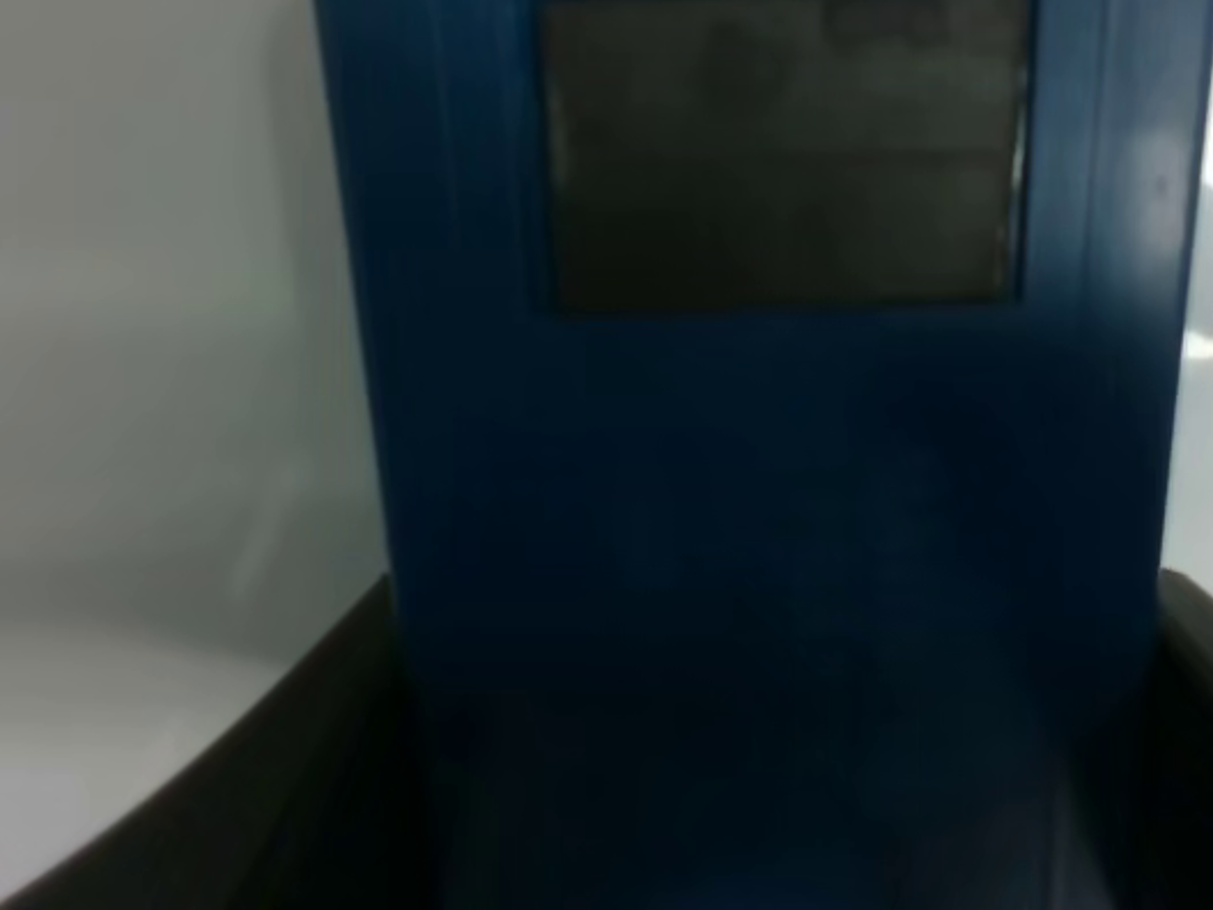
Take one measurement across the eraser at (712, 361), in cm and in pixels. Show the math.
True size ≈ 5.1 cm
Endpoints: (364, 361), (1179, 361)
Apparent size = 1179 − 364 = 815 px
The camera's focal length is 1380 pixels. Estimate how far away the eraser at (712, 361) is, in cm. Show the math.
Depth = focal length × true size ÷ apparent size = 1380 × 5.1 ÷ 815 = 8.6 cm
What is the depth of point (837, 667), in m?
0.094
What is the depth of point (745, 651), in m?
0.093
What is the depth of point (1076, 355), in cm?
8.7
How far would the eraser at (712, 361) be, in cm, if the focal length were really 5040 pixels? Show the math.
Depth = focal length × true size ÷ apparent size = 5040 × 5.1 ÷ 815 = 31.5 cm
